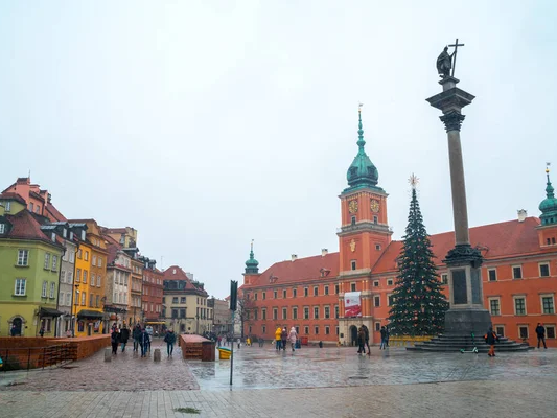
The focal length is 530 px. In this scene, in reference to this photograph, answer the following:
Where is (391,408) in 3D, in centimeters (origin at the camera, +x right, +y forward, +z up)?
(231, 1097, -408)

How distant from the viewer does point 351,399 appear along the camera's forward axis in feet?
39.7

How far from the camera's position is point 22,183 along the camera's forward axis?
56013mm

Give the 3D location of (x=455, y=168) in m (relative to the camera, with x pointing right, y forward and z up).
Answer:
(10.12, 30.67, 2.31)

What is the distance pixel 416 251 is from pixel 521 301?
17.7 meters

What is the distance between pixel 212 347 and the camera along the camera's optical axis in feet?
82.1

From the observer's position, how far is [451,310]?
28.6m

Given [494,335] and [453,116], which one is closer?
[494,335]

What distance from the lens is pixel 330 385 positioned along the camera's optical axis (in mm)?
14779

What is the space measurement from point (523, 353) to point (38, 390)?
21.8 meters

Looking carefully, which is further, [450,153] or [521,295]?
[521,295]

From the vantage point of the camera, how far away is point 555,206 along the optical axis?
56.9 meters

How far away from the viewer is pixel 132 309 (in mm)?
75818

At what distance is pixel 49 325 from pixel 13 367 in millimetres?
28407

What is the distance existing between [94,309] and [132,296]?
15.9 meters

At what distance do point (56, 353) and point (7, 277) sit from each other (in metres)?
24.0

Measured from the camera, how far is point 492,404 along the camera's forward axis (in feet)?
36.3

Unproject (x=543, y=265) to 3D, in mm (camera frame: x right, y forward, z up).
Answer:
(28493, 57536, -6115)

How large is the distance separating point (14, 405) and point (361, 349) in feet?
67.0

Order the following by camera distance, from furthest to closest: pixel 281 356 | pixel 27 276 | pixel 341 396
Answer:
pixel 27 276 → pixel 281 356 → pixel 341 396

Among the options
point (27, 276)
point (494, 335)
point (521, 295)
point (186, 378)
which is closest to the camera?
point (186, 378)

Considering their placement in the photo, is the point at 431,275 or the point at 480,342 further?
the point at 431,275

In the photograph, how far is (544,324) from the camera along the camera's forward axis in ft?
182
